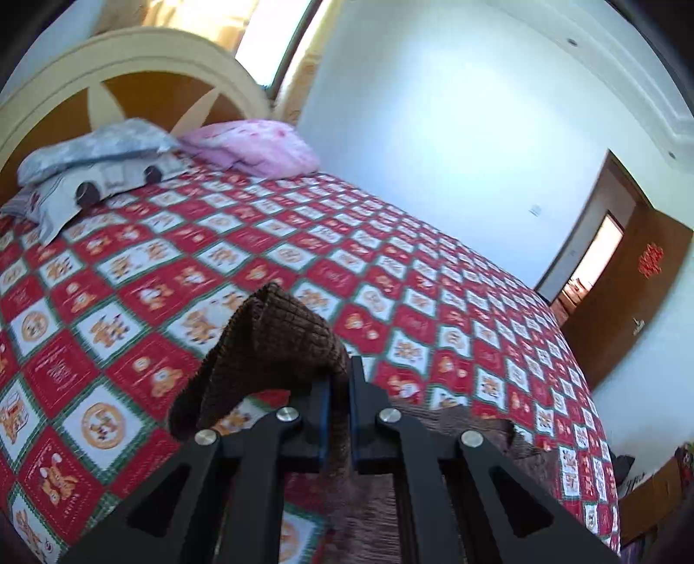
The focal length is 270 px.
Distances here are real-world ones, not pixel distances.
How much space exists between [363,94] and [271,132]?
44.21 inches

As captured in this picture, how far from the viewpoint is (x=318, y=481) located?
201 millimetres

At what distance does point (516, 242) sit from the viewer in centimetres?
172.5

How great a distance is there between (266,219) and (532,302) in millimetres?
1076

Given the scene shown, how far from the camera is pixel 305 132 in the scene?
5.895 ft

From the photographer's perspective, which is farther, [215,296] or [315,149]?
[315,149]

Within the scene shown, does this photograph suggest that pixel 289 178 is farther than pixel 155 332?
Yes

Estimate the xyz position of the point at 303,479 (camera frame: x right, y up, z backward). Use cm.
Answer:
(-3.3, -16.9, -19.9)

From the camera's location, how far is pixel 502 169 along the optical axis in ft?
5.025

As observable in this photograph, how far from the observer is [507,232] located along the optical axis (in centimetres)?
171.8

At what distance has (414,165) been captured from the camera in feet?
5.679

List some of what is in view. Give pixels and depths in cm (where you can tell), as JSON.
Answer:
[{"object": "pink pillow", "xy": [256, 148], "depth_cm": 82.4}, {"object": "cream headboard", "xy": [143, 57]}]

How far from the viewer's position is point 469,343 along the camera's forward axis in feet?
1.561

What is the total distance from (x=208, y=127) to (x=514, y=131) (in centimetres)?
197.3

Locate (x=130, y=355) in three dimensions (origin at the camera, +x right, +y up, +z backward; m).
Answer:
(-0.219, -0.065, -0.210)

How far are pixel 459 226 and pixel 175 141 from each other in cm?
187.6

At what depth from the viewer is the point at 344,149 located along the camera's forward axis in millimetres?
1801

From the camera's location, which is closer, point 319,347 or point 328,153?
point 319,347
